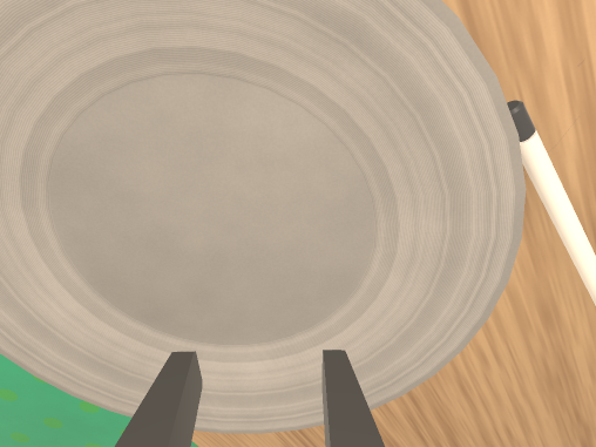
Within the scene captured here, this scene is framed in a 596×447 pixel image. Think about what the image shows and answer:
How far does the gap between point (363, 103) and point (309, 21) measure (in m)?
0.030

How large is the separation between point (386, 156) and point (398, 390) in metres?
0.113

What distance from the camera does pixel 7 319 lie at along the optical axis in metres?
0.180

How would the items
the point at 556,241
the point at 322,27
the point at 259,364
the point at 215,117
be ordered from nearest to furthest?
the point at 322,27 < the point at 215,117 < the point at 556,241 < the point at 259,364

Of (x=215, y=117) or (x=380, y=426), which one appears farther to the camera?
(x=380, y=426)

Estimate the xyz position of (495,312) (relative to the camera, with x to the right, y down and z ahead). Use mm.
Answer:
(92, 41, 192)

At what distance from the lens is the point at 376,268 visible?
17.3 centimetres

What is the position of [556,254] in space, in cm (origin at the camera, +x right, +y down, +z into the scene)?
(10.8, 1.3, 17.2)

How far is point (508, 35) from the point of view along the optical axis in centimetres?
12.7

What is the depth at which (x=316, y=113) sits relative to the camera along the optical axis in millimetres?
138

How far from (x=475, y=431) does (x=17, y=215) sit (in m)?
0.263

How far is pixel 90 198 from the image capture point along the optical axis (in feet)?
0.525

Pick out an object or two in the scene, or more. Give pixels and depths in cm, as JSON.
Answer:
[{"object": "pen", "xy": [555, 198], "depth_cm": 14.9}, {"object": "plate", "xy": [248, 197], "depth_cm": 15.7}]

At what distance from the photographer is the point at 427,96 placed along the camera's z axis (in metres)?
0.123

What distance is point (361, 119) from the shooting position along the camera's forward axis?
0.135 m

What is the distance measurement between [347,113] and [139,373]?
16.1cm

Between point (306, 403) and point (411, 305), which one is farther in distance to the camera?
point (306, 403)

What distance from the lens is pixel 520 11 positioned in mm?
123
